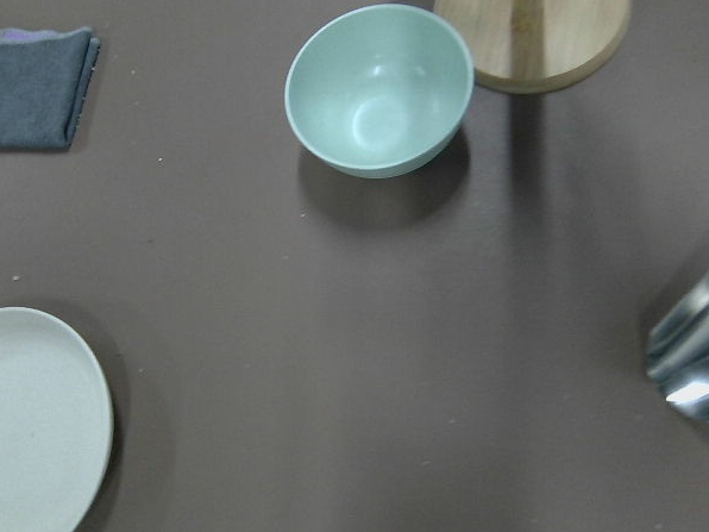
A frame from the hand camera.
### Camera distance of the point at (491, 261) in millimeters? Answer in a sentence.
Measured from the camera, the point at (491, 261) is 393 millimetres away.

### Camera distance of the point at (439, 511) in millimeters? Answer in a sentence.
Measured from the camera, the point at (439, 511) is 353 millimetres away.

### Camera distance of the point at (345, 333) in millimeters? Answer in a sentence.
Measured from the camera, the point at (345, 333) is 399 millimetres away.

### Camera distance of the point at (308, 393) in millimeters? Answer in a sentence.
Measured from the camera, the point at (308, 393) is 392 millimetres away.

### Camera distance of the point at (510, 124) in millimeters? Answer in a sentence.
Measured from the camera, the point at (510, 124) is 421 millimetres away.

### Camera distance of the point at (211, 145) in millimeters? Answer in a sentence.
Measured from the camera, the point at (211, 145) is 471 millimetres away.

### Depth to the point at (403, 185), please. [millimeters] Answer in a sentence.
In this image, the depth of the point at (403, 185) is roughly 424 millimetres.

